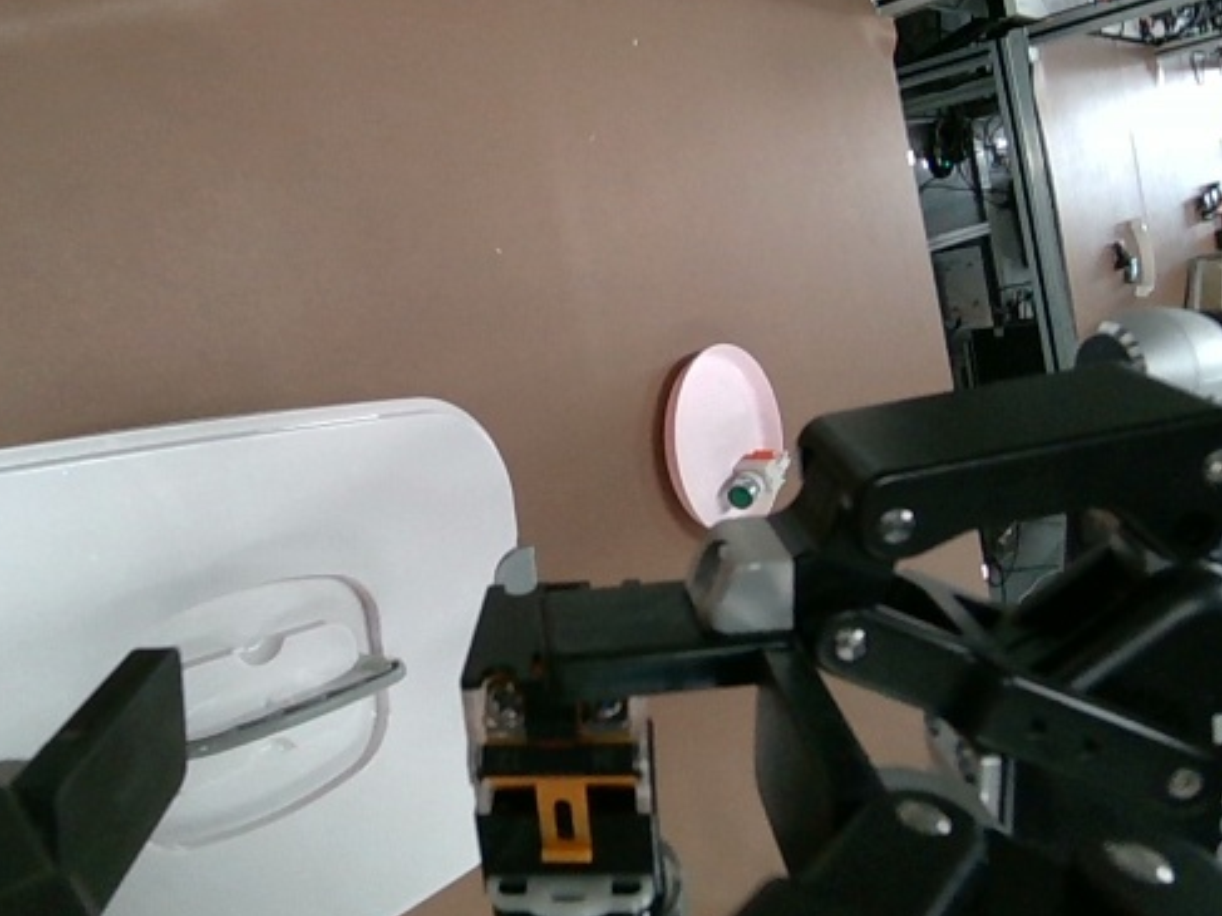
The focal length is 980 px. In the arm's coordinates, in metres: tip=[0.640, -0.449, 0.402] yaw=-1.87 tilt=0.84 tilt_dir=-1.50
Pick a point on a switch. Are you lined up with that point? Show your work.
Switch: at (573, 794)
Spot straight below the gripper: (468, 707)
Gap right in the image ≈ 0.007 m
Gap up in the image ≈ -0.012 m
Image right, in the arm's axes = (cos(yaw), sin(yaw)) = (cos(-1.87), sin(-1.87)) = (-0.295, -0.956)
Image up, in the arm's axes = (-sin(yaw), cos(yaw)) = (0.956, -0.295)
Move = gap right × image right + gap up × image up = 0.007 × (-0.295, -0.956) + (-0.012) × (0.956, -0.295) = (-0.014, -0.003) m
Target = tip + move = (0.640, -0.449) + (-0.014, -0.003) = (0.626, -0.452) m
Length of the move = √((-0.014)² + (-0.003)²) = 0.014 m
Lined up (within 0.02 m)? 0.014 < 0.02, so yes
